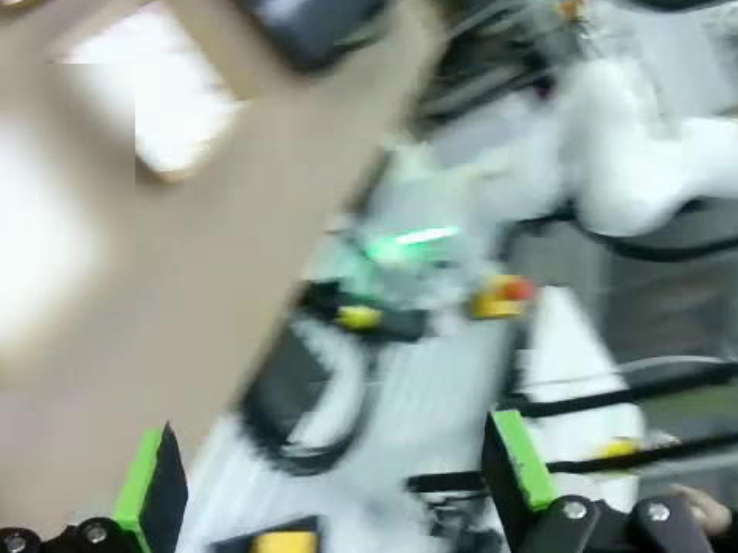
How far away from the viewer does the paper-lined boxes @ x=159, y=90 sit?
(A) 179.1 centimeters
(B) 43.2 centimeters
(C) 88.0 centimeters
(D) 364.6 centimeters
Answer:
B
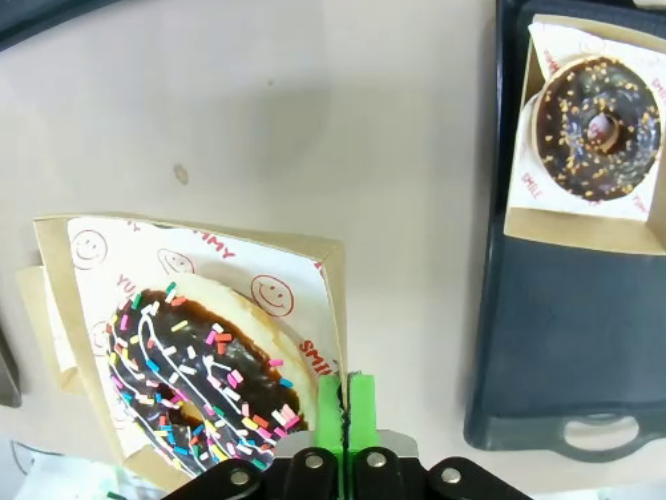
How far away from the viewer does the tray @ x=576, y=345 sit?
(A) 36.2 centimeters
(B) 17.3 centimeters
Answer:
A
